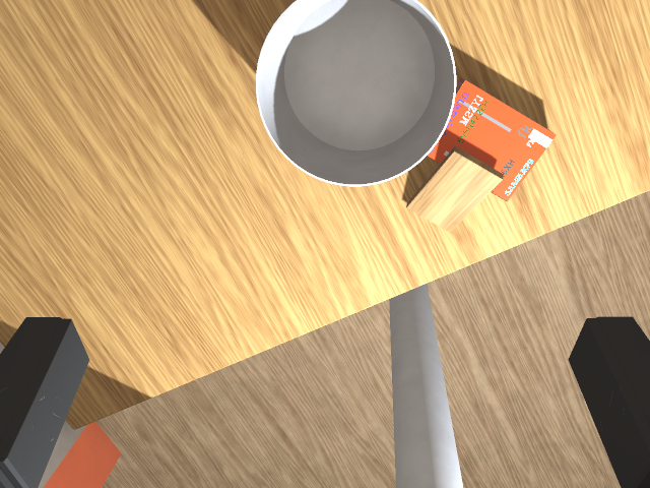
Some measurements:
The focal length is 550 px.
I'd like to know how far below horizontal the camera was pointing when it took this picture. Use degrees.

approx. 67 degrees

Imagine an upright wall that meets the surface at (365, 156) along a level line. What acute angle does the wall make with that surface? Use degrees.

approx. 5 degrees

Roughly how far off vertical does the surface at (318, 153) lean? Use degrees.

approx. 4 degrees

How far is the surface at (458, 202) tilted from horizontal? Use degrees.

approx. 26 degrees

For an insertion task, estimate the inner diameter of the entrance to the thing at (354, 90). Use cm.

approx. 14.5 cm

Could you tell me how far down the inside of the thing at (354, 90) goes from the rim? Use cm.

approx. 9.2 cm

